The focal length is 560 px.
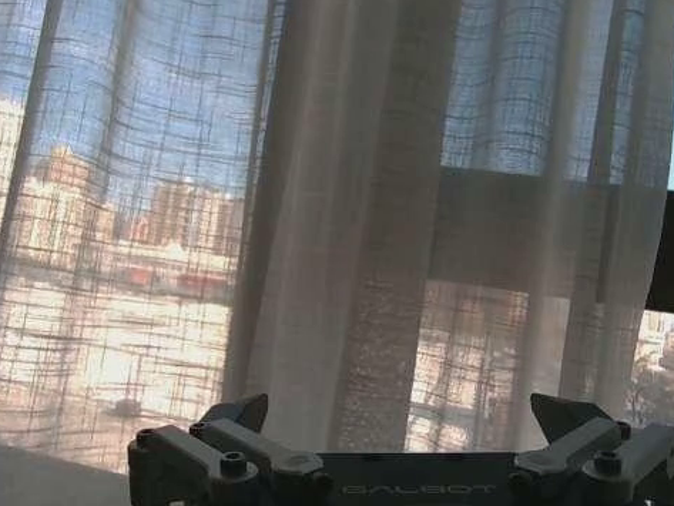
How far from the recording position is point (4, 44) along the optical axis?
336.1 cm

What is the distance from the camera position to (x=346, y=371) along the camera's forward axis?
2.744 metres

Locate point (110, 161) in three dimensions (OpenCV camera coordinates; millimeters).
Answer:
(-1262, -507, 3238)

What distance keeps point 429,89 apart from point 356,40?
1.512ft

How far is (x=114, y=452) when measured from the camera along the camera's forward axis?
313.4cm

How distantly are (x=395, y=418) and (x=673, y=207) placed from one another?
5.481 feet

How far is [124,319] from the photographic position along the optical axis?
3.173 meters

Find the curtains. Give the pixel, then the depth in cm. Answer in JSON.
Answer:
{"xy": [344, 183], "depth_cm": 282.5}

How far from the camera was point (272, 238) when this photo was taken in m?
2.990

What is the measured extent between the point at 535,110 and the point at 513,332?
3.427 feet

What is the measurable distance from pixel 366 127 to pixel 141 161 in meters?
1.311

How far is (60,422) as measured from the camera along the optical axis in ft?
10.340

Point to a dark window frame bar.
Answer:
(542, 231)

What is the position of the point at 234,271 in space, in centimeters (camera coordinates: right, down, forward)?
(-54.5, 10.1, 304.8)

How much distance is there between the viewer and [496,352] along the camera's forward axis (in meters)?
2.574

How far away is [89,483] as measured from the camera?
3.091 m
